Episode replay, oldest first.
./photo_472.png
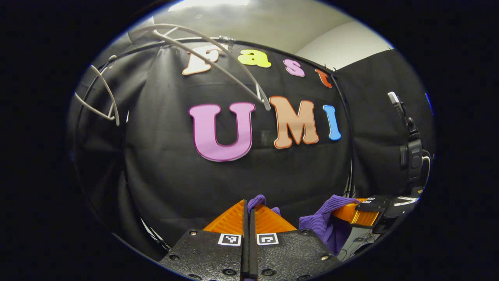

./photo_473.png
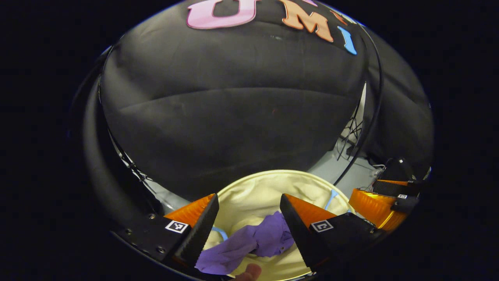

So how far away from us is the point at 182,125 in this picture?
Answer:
about 39.5 cm
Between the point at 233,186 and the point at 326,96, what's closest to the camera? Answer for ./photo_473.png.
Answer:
the point at 233,186
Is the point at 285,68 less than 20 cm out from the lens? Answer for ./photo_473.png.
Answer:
no
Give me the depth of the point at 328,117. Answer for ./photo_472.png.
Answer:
about 70.3 cm
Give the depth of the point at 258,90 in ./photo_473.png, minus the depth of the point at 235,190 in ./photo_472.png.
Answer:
-9.2 cm
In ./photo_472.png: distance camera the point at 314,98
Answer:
about 70.0 cm
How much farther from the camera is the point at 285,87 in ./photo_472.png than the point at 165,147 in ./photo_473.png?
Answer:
23.7 cm
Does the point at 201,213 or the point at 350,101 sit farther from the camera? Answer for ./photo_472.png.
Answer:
the point at 350,101
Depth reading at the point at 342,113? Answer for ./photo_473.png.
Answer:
about 59.2 cm
